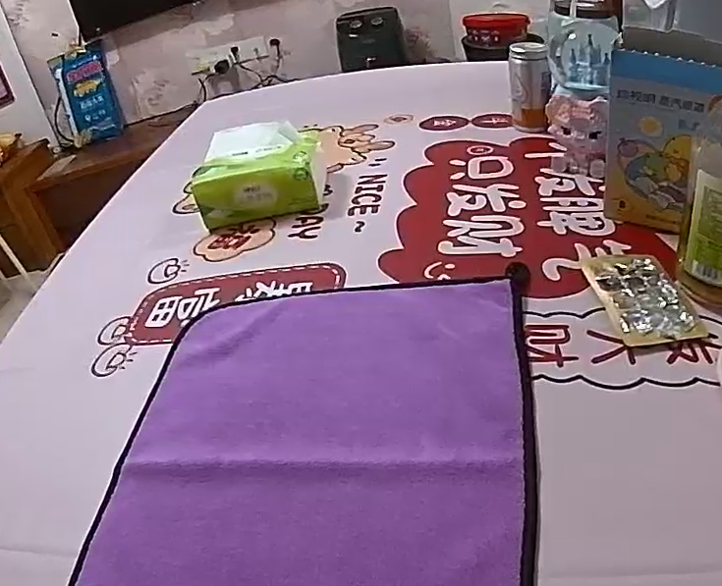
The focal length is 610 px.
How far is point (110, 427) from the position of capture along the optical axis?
453 millimetres

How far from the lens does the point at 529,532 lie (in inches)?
12.23

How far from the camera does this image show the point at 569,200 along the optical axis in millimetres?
598

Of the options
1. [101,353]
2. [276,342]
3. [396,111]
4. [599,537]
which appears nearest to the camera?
[599,537]

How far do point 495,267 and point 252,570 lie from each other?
32.7 centimetres

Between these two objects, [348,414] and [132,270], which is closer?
[348,414]

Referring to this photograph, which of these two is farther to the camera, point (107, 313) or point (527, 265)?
point (107, 313)

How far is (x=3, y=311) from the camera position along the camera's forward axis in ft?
7.496

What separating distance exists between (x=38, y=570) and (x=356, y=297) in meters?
0.333

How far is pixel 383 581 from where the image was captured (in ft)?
0.992

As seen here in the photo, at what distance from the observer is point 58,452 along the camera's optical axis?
444 mm

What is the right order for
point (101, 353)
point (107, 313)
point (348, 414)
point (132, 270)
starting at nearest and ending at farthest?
point (348, 414), point (101, 353), point (107, 313), point (132, 270)

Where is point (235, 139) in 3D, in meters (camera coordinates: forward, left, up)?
(0.686, 0.146, 0.186)

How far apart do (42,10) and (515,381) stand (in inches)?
107.97

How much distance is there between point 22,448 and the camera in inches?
18.09

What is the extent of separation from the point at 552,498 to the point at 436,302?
0.656 feet

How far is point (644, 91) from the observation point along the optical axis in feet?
1.526

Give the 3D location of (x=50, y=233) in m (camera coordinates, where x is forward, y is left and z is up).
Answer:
(2.480, 1.389, 0.351)

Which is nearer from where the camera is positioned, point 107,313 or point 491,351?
point 491,351

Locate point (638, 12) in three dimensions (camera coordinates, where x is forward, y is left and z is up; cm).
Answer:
(68.8, -35.1, 40.4)

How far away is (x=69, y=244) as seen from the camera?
2548 mm

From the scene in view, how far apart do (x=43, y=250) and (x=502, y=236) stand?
244.4cm

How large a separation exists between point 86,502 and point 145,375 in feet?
0.425
